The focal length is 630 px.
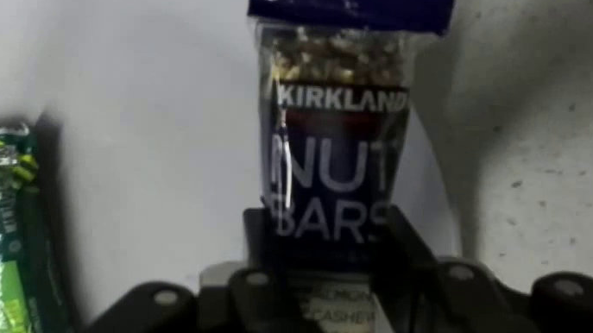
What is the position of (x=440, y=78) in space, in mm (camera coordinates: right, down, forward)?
(44, -27, 205)

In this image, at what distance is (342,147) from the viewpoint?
140 millimetres

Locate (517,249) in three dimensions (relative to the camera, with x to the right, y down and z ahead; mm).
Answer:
(73, 28, 223)

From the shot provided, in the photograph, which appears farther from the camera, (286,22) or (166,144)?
(166,144)

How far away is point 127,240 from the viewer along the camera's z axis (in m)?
0.22

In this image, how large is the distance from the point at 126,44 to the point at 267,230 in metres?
0.09

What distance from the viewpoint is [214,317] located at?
0.397 feet

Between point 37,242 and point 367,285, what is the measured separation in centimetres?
11.4

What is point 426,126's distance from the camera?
21.0cm

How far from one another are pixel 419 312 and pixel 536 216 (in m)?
0.10

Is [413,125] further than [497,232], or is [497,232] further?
[497,232]

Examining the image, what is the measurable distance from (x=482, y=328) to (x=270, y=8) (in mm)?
75

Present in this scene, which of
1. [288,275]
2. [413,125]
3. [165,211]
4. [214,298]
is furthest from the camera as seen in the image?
[165,211]

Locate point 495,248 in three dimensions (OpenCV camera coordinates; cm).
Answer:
(6.6, 2.8, 22.3)

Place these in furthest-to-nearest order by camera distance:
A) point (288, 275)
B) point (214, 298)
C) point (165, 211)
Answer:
point (165, 211) → point (288, 275) → point (214, 298)

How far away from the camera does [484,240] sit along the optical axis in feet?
0.73

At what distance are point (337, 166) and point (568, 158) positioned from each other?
0.343 ft

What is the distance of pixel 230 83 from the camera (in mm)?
202

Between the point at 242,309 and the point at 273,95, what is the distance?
0.159 ft

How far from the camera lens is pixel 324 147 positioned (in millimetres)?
140

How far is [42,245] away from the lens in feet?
0.67

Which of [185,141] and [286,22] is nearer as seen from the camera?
[286,22]

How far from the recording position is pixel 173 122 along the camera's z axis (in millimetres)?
206
